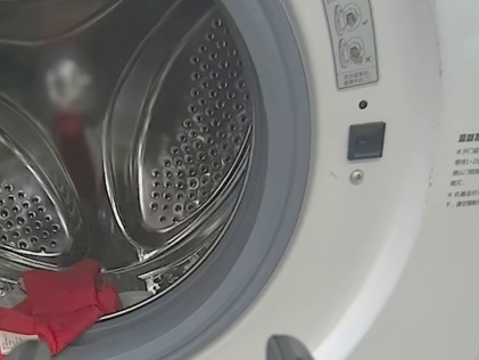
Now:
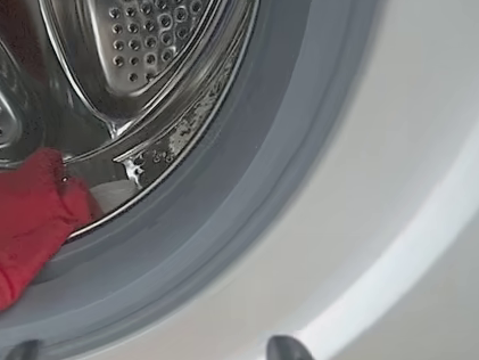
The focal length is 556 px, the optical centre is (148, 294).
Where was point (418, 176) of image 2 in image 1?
[331, 302]
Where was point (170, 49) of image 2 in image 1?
[193, 202]
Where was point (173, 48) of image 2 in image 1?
[196, 202]
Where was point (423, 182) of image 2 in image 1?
[334, 307]
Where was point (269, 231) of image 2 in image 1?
[238, 326]
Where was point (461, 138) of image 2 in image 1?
[355, 282]
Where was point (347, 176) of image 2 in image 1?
[288, 297]
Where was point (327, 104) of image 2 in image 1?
[276, 252]
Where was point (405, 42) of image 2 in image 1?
[322, 224]
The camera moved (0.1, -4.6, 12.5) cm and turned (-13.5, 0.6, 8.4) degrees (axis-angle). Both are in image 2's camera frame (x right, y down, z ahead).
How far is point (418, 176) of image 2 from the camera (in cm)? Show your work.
In image 1: (331, 302)
Lens distortion: small
With the camera's turn undone = (331, 302) rotated by (13.5, -0.6, -8.4) degrees = (319, 142)
Parallax in x = 319 - 418 = -99 px
Pixels from centre = 319 - 148 = 171 px
Depth = (focal length × move right - pixels from centre × move ahead) / parallax = (556 × 0.1 - 171 × 12.5) / (-99) = (55.6 - 2137.5) / (-99) = -2081.9 / (-99) = 21.0 cm
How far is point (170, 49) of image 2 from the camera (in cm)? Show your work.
In image 1: (193, 202)
Lens distortion: small
With the camera's turn undone = (193, 202) rotated by (13.5, -0.6, -8.4) degrees = (165, 54)
Parallax in x = 165 - 170 = -5 px, too small to triangulate
Estimated depth ≈ 51.7 cm
